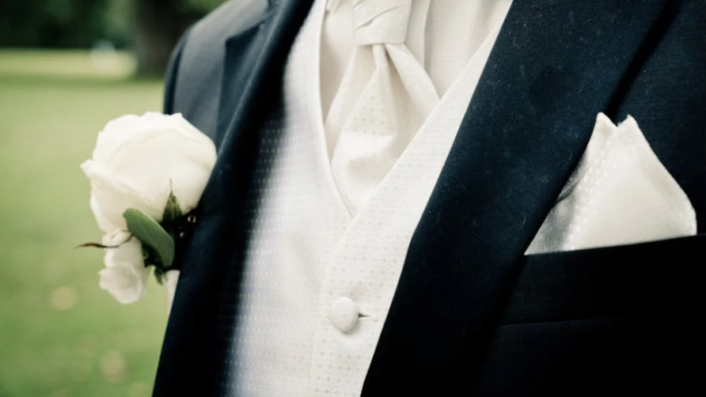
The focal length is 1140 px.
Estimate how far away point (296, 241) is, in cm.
63.5
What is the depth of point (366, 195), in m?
0.614
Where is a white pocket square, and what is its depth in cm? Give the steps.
Location: (616, 195)
Opposite edges: (526, 251), (666, 169)
Size in pixels = √((666 - 526)² + (251 - 169)²) = 162 px
True size ≈ 7.6 cm
Depth = focal length × true size / size in pixels = 1140 × 7.6 / 162 = 53.5 cm
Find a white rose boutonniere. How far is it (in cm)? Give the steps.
Location: (146, 197)
Opposite edges: (127, 302), (161, 115)
Size in pixels = √((161 - 127)² + (302 - 115)²) = 190 px
True size ≈ 11.0 cm
Depth = focal length × true size / size in pixels = 1140 × 11.0 / 190 = 66.0 cm
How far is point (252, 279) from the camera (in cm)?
65.6
